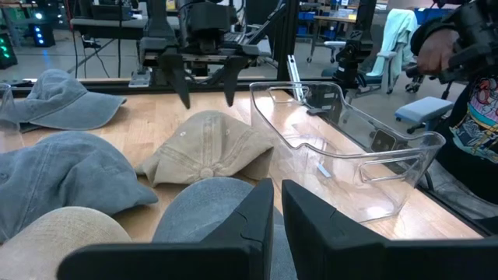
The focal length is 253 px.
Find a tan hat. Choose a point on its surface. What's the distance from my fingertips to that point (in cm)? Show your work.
Where the fingertips would meet: at (274, 186), depth: about 11.0 cm
Tan hat: at (206, 151), depth: about 35.6 cm
Ahead = object depth - fingertip depth = 35.6 - 11.0 = 24.6 cm
Right of the fingertips: about -7.3 cm
Down from the fingertips: about -0.6 cm
Distance = sqrt(ahead^2 + right^2 + down^2) = sqrt(24.6^2 + (-7.3)^2 + (-0.6)^2) = 25.7 cm
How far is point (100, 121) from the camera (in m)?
0.490
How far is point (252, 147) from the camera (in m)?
0.348
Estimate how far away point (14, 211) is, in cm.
23.6
